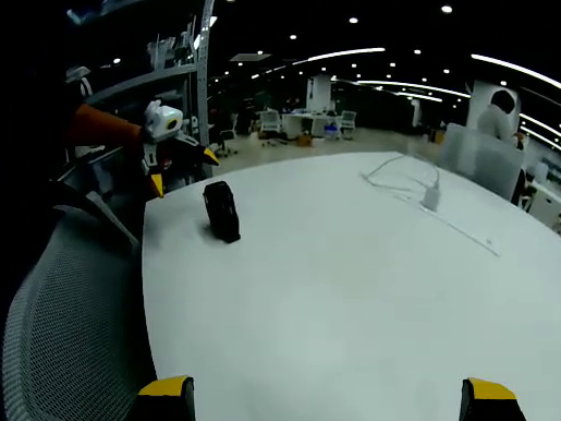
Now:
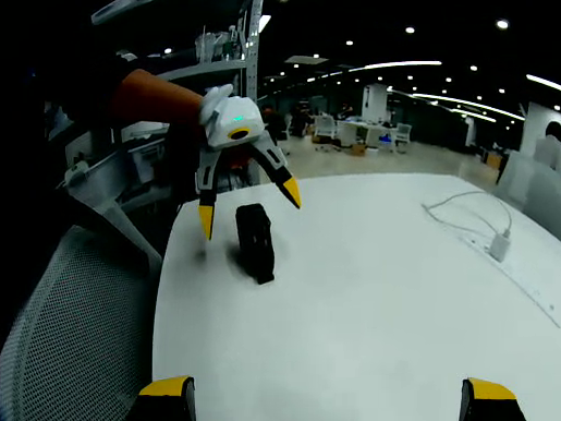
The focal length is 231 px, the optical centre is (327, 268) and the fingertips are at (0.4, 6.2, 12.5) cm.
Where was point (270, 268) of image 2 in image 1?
[236, 230]
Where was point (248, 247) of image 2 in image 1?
[218, 214]
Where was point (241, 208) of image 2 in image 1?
[208, 187]
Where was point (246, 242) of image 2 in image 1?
[215, 211]
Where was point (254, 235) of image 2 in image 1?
[222, 202]
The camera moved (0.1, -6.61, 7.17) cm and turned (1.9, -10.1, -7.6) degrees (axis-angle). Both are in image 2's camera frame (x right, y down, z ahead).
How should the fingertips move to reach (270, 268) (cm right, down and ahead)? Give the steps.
In image 1: (236, 230)
Lens distortion: too large to triangulate
Depth ~ 31.1 cm
Right of the camera ~ -7.8 cm
Down from the camera ~ 0.1 cm
Offset = (right, down, depth) - fingertips = (-7.8, 0.1, 31.1) - (0.4, 6.2, 12.5) = (-8.2, -6.1, 18.6) cm
Is that point where the fingertips would close? no
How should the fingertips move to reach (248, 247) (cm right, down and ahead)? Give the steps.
In image 1: (218, 214)
Lens distortion: too large to triangulate
Depth ~ 29.6 cm
Right of the camera ~ -10.5 cm
Down from the camera ~ -2.8 cm
Offset = (right, down, depth) - fingertips = (-10.5, -2.8, 29.6) - (0.4, 6.2, 12.5) = (-10.9, -9.0, 17.1) cm
Is that point where the fingertips would close? no
